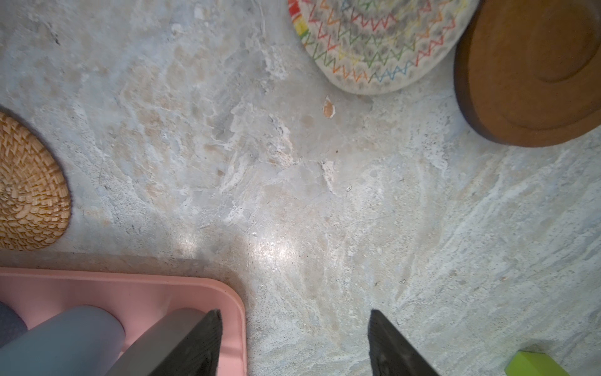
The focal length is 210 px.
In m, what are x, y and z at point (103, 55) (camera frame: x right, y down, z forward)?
(-0.115, -0.085, 0.131)

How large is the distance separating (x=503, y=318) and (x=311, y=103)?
0.250m

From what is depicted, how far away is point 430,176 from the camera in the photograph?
15.3 centimetres

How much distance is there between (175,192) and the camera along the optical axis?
0.523ft

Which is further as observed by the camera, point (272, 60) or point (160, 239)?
point (160, 239)

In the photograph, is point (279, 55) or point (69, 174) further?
point (69, 174)

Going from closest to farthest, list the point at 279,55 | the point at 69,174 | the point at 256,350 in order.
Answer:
the point at 279,55, the point at 69,174, the point at 256,350

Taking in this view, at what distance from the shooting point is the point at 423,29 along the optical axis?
0.403ft

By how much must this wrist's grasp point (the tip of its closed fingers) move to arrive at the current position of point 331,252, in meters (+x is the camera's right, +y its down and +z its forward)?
(0.035, -0.012, 0.081)

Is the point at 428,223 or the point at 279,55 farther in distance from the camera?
the point at 428,223

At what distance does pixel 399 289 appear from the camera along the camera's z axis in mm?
186

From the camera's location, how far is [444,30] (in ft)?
0.397

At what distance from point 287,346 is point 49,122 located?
10.06 inches

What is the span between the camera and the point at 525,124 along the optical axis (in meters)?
0.132

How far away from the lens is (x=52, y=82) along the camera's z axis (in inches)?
5.35

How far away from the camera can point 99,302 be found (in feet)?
0.642

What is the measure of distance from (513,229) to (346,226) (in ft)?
0.429

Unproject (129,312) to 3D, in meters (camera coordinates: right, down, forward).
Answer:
(-0.151, 0.097, 0.199)

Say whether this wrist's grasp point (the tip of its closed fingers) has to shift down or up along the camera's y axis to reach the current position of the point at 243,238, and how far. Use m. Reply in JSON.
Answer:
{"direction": "up", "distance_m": 0.022}

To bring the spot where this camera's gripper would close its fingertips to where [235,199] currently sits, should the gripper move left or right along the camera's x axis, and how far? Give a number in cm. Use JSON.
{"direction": "left", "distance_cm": 4.0}

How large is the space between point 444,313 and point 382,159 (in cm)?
15.3

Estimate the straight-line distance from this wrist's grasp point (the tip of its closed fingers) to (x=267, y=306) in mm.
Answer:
110

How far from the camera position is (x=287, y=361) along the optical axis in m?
0.219

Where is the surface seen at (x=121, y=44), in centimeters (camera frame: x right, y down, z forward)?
(-10.2, -9.1, 12.9)

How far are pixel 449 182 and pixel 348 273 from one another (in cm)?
10.1

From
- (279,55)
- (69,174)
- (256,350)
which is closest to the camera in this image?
(279,55)

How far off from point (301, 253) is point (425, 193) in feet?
0.341
